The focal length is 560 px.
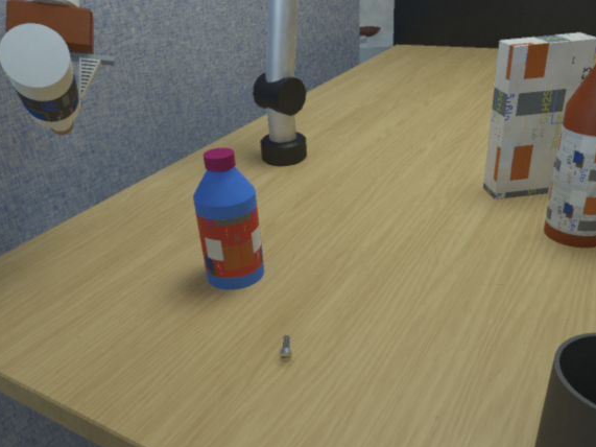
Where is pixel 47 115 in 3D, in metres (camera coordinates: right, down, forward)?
(-0.268, -0.115, 0.600)

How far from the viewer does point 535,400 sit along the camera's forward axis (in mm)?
419

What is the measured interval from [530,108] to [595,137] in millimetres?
129

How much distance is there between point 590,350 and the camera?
0.36 meters

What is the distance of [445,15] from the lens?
152.1cm

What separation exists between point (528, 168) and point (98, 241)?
544 millimetres

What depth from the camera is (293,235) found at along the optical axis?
67.0cm

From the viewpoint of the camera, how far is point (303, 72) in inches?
57.03

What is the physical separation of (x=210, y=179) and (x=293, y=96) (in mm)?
333

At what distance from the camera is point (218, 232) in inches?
21.43

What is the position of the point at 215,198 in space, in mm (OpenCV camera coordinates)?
(-79, -23, 532)

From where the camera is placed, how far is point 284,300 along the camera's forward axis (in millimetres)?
554

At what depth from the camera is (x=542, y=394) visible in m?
0.42

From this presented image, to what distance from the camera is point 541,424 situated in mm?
363

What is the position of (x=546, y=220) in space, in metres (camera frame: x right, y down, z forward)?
(0.280, -0.003, 0.631)
